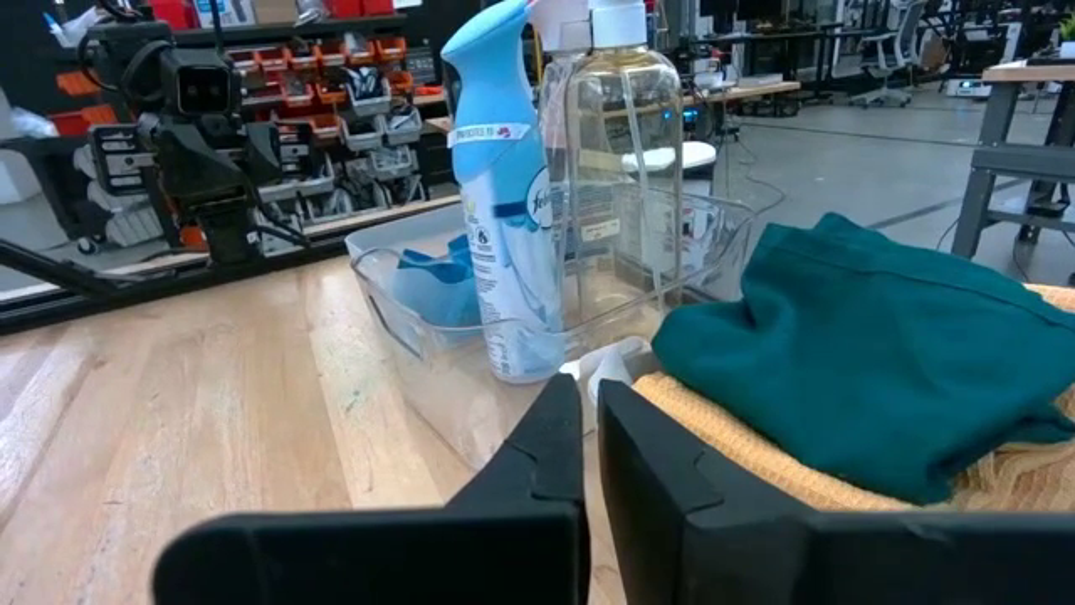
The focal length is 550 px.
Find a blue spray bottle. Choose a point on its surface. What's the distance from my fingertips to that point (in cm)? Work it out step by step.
Where the fingertips would meet: at (593, 400), depth ~ 10.9 cm
Blue spray bottle: at (494, 140), depth ~ 32.1 cm
Forward = object depth - fingertip depth = 32.1 - 10.9 = 21.2 cm
Right of the fingertips ~ -3.8 cm
Down from the fingertips ~ -11.7 cm
Distance = sqrt(forward**2 + right**2 + down**2) = sqrt(21.2**2 + (-3.8)**2 + (-11.7)**2) = 24.5 cm
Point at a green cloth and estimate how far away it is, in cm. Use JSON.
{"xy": [886, 355], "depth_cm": 21.7}
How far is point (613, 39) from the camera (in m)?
0.319
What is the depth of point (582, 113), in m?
0.336
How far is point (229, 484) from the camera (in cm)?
33.4
